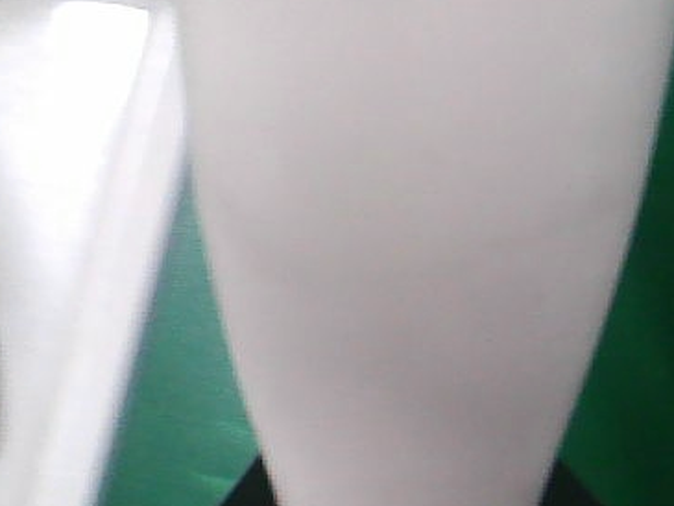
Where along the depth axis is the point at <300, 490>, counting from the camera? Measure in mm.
97 millimetres
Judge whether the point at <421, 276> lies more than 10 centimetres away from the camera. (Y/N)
N
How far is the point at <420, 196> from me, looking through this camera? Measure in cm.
6.1 centimetres
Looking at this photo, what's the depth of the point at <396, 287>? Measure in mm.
64 millimetres
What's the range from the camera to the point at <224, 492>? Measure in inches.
13.1 inches
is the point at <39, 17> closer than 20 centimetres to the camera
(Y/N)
N
